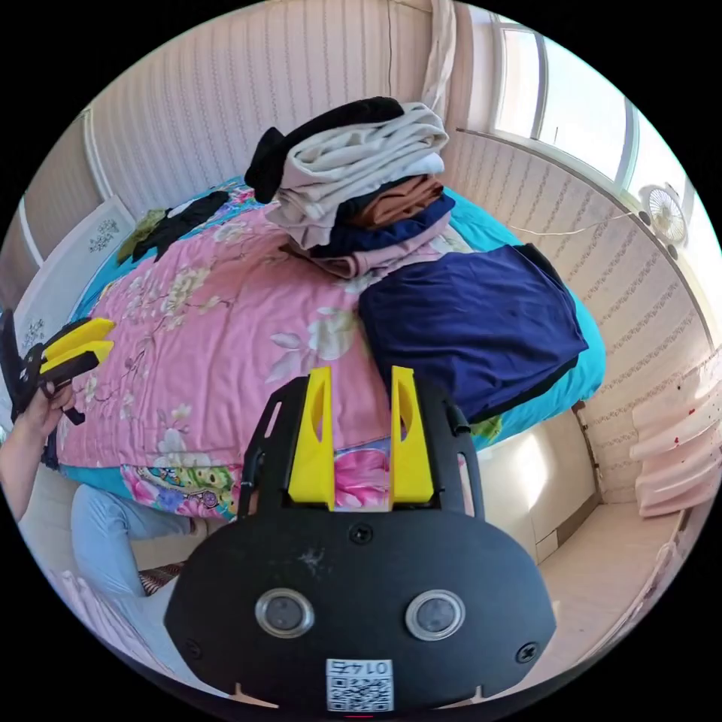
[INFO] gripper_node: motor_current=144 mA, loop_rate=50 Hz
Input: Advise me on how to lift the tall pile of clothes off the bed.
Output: Support the pile from underneath and keep it level so the layers don't slide apart.
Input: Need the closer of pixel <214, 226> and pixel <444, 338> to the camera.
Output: Pixel <444, 338>.
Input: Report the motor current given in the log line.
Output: 144 mA
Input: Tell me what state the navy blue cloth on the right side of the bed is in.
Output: Folded and lying flat
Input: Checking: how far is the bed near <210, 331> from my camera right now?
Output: 31.2cm.
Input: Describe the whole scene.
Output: A bedroom with patterned, light-coloured walls has a bed covered by a pink floral quilt, with a stack of folded clothes and a dark blue cloth on top. A person at the left holds a gripper with yellow fingers, and a similar gripper is in the foreground. Bright light comes in through windows at the upper right, near a small fan.
